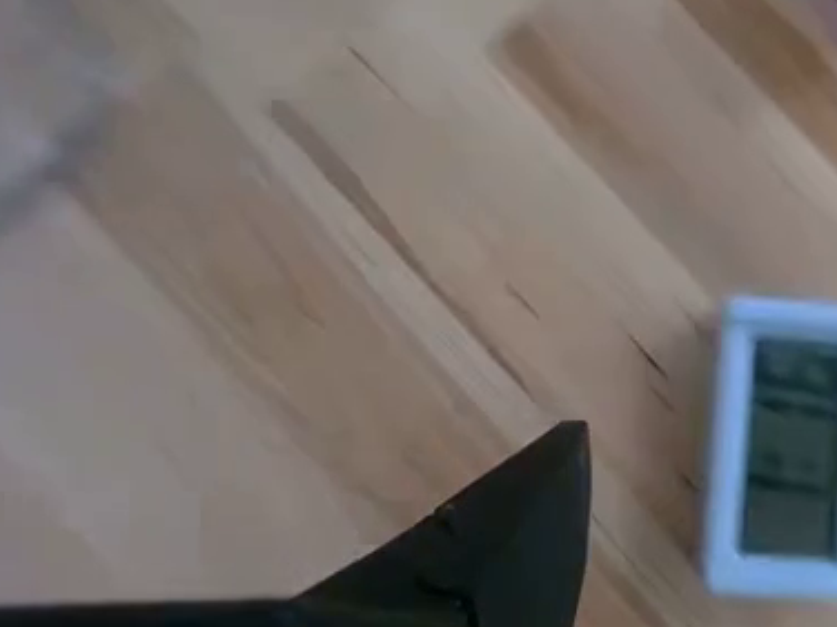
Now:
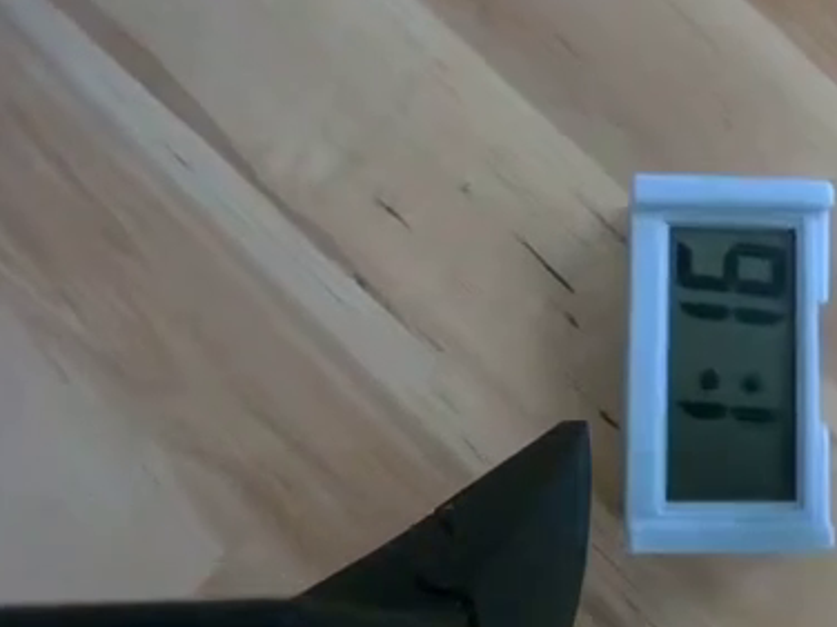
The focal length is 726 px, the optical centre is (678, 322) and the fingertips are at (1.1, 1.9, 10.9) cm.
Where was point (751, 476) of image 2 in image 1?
[802, 537]
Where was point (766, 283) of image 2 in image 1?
[824, 386]
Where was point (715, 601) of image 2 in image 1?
out of view
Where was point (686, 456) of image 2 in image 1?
[754, 518]
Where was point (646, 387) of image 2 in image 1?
[726, 461]
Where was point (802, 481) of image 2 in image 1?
out of view
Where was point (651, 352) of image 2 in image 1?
[732, 434]
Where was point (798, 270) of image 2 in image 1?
out of view
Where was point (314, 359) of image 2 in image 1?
[458, 419]
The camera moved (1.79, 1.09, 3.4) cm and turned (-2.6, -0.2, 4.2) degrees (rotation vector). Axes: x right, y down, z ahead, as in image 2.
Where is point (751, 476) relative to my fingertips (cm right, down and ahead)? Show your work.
In image 1: (802, 537)
Lens distortion: small
Corrected for the turn = (802, 537) rotated by (2.6, 0.2, -4.2) degrees = (817, 492)
Shift in x = 817 - 751 = 66 px
Pixels from centre = 817 - 678 = 139 px
Depth = (focal length · move right - pixels from centre · move ahead) / shift = (726 · 1.79 - 139 · 3.4) / 66 = (1299.54 - 472.6) / 66 = 826.94 / 66 = 12.5 cm
Right of the camera = (x - centre x) · depth / focal length = (751 - 678) · 12.5 / 726 = 1.3 cm
Down from the camera = (y - centre y) · depth / focal length = (476 - 322) · 12.5 / 726 = 2.7 cm
From the fingertips = (right, down, depth) - fingertips = (1.3, 2.7, 12.5) - (1.1, 1.9, 10.9) = (0.2, 0.8, 1.6) cm
Is that point where the fingertips would close? maybe
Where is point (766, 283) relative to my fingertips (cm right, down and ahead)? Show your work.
In image 1: (824, 386)
Lens distortion: small
Corrected for the turn = (824, 386) rotated by (2.6, 0.2, -4.2) degrees = (829, 342)
Shift in x = 829 - 766 = 63 px
Pixels from centre = 829 - 678 = 151 px
Depth = (focal length · move right - pixels from centre · move ahead) / shift = (726 · 1.79 - 151 · 3.4) / 63 = (1299.54 - 513.4) / 63 = 786.14 / 63 = 12.5 cm
Right of the camera = (x - centre x) · depth / focal length = (766 - 678) · 12.5 / 726 = 1.5 cm
Down from the camera = (y - centre y) · depth / focal length = (283 - 322) · 12.5 / 726 = -0.7 cm
From the fingertips = (right, down, depth) - fingertips = (1.5, -0.7, 12.5) - (1.1, 1.9, 10.9) = (0.4, -2.6, 1.6) cm
Is that point where the fingertips would close? no
